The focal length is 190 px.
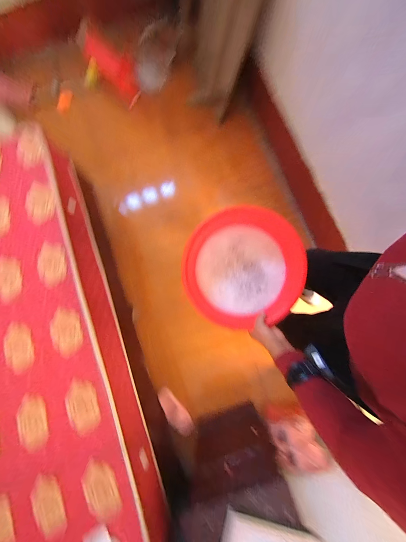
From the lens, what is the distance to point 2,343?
0.770 meters

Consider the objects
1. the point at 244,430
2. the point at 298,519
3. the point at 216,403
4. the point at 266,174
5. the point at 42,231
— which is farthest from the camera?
the point at 266,174

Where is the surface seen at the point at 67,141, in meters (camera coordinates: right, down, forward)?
(-1.144, -1.097, 1.605)

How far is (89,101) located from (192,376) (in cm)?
225.1

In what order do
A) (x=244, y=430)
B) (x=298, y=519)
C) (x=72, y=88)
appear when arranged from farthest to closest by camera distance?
(x=72, y=88)
(x=244, y=430)
(x=298, y=519)

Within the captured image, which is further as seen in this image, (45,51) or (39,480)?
(45,51)

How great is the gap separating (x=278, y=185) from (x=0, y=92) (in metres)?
2.145

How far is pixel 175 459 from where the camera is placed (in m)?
0.916

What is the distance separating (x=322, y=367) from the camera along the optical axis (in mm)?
401

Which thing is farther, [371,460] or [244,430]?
[244,430]

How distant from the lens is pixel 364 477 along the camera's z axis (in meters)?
0.299

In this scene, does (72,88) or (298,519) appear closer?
(298,519)

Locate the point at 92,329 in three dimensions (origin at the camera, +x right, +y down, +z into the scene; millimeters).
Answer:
(-443, 235, 759)

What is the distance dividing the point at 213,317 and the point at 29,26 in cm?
207.1

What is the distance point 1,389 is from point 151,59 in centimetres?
211.2

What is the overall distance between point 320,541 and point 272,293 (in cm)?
81.1

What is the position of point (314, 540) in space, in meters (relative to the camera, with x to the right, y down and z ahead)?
(0.363, 0.877, 0.617)

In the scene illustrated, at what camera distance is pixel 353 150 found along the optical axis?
2.753 ft

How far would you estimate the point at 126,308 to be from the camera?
1.384 meters

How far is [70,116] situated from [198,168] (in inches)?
45.16

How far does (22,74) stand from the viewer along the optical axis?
4.409ft

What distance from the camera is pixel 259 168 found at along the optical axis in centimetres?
131.3

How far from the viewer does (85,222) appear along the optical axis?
991 millimetres
